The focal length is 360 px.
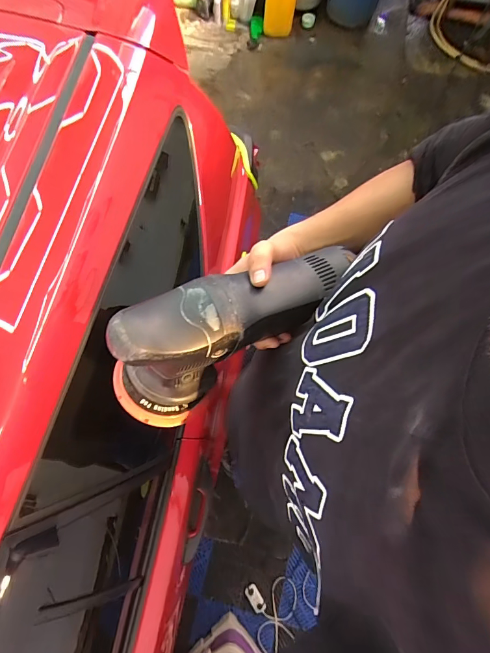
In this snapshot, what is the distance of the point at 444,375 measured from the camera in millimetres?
206

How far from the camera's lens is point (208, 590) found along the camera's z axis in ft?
5.90

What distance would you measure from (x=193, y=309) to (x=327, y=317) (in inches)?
4.83

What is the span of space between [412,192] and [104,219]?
1.77m

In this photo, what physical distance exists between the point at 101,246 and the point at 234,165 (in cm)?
103.0

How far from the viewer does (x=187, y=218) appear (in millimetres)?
2824

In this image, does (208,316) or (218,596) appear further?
(218,596)

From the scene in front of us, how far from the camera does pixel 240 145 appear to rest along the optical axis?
1.22 meters

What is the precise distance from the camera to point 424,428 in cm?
20.2

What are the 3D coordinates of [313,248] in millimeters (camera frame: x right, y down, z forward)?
(81, -92, 462)

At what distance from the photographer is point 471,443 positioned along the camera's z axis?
18.3cm

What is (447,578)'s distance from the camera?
0.18 m

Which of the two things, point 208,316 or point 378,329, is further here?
point 208,316

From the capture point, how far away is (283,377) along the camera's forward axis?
38.5 cm

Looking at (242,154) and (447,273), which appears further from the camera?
(242,154)

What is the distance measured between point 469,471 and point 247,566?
2.07 metres

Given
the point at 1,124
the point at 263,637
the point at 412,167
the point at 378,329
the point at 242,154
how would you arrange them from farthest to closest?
the point at 1,124 → the point at 263,637 → the point at 242,154 → the point at 412,167 → the point at 378,329

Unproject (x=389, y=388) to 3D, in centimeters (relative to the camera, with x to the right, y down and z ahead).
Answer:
(9.0, 4.1, 23.7)

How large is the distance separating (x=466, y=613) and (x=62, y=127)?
2762 millimetres

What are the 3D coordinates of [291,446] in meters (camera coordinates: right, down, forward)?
(0.042, 0.114, 0.338)

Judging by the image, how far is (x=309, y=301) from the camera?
0.39 m

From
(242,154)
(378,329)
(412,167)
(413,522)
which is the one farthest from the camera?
(242,154)

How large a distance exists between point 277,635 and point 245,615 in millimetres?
170
